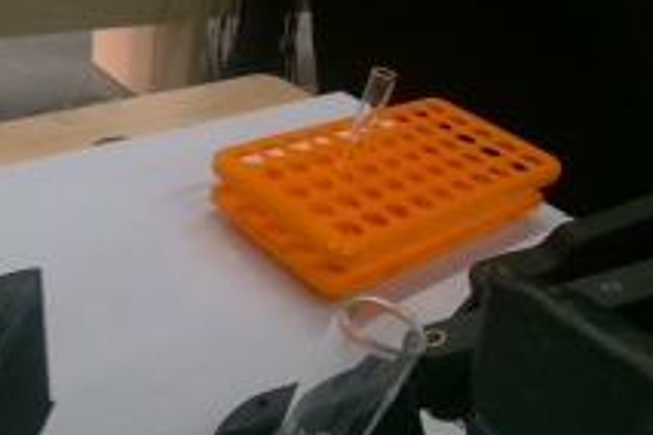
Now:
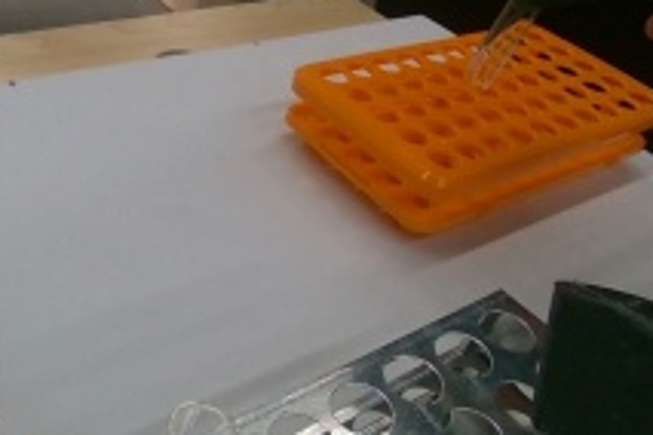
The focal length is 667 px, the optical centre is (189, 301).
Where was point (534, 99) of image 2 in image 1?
[436, 167]
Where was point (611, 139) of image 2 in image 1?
[508, 198]
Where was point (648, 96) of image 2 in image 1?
[539, 157]
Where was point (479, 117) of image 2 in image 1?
[384, 187]
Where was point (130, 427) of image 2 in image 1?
out of view
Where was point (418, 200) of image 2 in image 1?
[331, 266]
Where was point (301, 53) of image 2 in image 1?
[228, 134]
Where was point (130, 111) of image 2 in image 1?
[66, 198]
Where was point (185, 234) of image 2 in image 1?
[117, 311]
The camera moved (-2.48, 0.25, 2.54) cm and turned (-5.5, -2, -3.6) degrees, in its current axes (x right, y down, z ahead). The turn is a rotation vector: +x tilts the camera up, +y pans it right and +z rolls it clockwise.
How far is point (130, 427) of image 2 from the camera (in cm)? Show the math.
In image 1: out of view, so can't triangulate
Depth ≈ 26.1 cm
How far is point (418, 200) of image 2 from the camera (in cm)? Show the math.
In image 1: (331, 266)
Lens distortion: small
Corrected for the turn = (331, 266) rotated by (5.5, 2, 3.6) degrees = (361, 211)
Shift in x = 361 - 418 = -57 px
Pixels from centre = 361 - 189 = 172 px
Depth = (focal length × move right - pixels from centre × move ahead) / shift = (667 × (-2.48) - 172 × 2.54) / (-57) = (-1654.16 - 436.88) / (-57) = -2091.04 / (-57) = 36.7 cm
